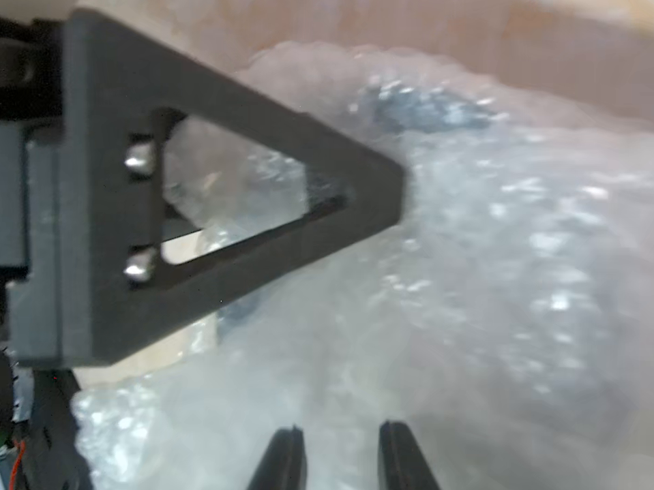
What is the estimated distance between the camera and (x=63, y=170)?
0.09m

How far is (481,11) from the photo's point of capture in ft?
0.53

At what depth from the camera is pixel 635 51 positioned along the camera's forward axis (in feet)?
0.44

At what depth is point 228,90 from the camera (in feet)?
0.31

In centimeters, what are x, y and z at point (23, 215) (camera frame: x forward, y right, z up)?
(8.9, -5.8, 0.6)

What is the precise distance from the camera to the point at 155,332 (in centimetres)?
10.2

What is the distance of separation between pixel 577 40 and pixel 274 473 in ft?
0.49

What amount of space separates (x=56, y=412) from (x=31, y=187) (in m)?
0.29

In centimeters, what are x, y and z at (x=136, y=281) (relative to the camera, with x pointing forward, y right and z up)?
(9.9, -4.0, -0.7)

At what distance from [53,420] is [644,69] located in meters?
0.37

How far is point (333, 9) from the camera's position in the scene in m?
0.20

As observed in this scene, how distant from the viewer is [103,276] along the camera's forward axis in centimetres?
9.3

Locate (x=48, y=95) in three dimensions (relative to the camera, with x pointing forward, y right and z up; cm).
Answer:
(9.8, -6.0, 3.0)

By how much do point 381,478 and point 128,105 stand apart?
0.08 metres

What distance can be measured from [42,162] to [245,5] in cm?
19.1

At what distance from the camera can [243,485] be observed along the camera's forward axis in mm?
148

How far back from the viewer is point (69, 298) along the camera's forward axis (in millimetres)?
93

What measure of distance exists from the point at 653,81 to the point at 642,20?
1.9 cm
